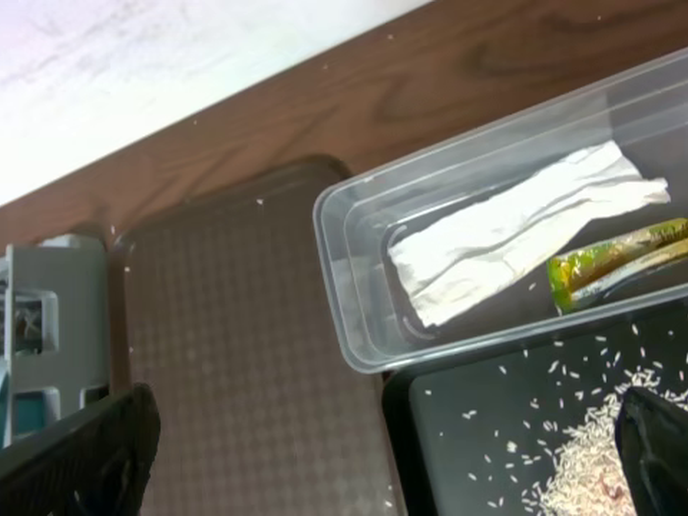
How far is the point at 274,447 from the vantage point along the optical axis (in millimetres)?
430

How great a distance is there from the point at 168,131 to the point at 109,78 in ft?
0.31

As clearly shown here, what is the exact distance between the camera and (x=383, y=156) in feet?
1.42

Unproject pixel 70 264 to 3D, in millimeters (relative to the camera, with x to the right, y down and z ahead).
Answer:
(-291, 7, 521)

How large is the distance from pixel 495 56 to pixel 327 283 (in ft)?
0.84

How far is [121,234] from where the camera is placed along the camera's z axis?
1.826 ft

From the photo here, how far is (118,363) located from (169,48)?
331mm

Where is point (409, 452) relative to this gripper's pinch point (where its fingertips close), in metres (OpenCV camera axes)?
(0.046, 0.125, 0.283)

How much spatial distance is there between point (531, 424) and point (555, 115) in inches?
9.03

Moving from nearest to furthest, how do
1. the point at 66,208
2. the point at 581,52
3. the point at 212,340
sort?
the point at 581,52 < the point at 212,340 < the point at 66,208

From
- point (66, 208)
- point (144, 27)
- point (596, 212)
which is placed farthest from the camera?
point (66, 208)

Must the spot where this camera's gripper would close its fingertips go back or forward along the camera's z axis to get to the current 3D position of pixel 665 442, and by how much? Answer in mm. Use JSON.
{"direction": "back", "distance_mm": 20}

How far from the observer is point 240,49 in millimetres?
459

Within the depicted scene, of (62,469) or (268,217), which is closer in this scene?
(62,469)

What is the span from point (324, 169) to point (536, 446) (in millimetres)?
303

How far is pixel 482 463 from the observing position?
0.35 metres

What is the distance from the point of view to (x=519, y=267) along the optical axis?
0.35 metres

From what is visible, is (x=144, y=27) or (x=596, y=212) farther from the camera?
(x=144, y=27)

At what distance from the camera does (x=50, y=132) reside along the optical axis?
0.53 meters

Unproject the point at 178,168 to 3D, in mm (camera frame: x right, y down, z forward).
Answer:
(-184, -101, 536)

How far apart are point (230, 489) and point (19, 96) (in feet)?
1.40

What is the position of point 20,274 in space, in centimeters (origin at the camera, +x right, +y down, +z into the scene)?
(-31.2, 1.6, 47.4)

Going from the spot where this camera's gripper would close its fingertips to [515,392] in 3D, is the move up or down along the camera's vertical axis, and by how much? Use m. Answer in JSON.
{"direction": "down", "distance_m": 0.070}

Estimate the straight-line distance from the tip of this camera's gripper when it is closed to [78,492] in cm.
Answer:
5.3

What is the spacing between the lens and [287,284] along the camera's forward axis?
0.45 meters

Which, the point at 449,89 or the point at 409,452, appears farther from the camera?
the point at 449,89

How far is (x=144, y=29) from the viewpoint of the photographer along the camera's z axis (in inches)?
16.37
